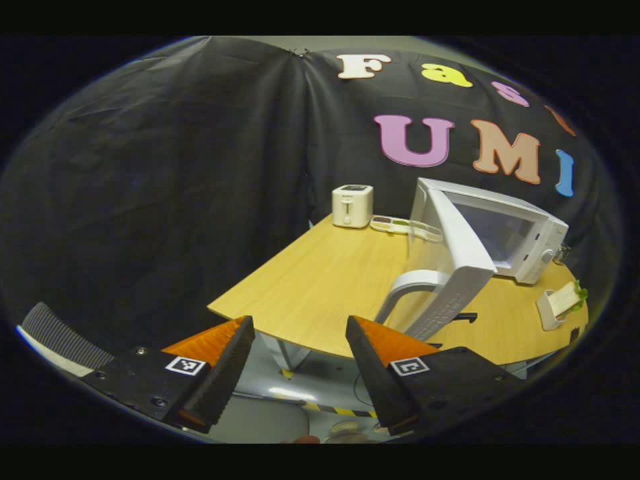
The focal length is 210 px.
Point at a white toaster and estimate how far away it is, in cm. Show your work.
Location: (352, 205)
Edge pixels: (331, 206), (373, 207)
Size in the image = sqrt((373 - 331)^2 + (207 - 206)^2) = 42 px
True size ≈ 15.0 cm
Distance from the camera = focal length * true size / size in the image = 210 * 15.0 / 42 = 75.0 cm
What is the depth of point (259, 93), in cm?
59.1
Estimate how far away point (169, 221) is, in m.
0.50
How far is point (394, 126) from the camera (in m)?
0.68
